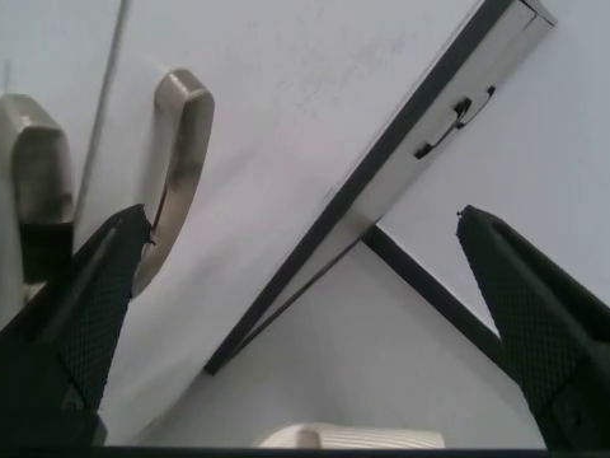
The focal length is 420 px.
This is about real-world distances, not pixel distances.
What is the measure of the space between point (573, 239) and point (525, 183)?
13.7cm

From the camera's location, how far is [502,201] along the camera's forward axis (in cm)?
85.0

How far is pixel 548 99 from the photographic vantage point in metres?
0.753

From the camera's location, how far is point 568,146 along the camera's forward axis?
30.07 inches

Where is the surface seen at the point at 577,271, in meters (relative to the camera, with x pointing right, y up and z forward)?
(0.521, -0.082, 0.828)

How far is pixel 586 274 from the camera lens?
821mm

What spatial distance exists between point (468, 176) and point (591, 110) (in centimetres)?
23.1

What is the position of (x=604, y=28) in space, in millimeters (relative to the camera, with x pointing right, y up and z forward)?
(469, 315, 683)

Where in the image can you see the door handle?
(179,150)

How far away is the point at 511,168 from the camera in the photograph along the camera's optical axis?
824 mm

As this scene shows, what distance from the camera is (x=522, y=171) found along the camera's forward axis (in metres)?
0.813

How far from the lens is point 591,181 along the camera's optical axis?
2.511 ft

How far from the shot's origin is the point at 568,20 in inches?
27.54
